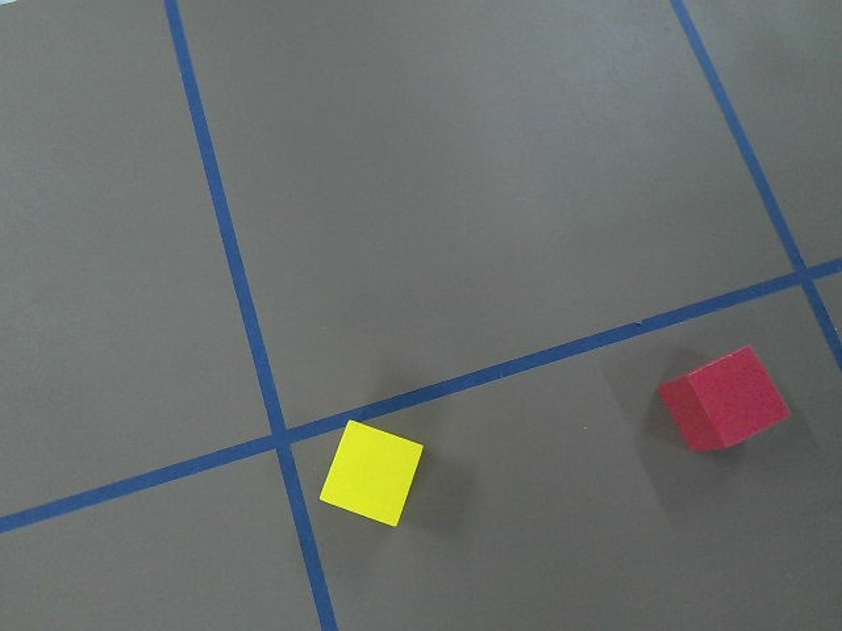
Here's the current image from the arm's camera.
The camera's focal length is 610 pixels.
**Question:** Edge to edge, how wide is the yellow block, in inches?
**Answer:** 1.9

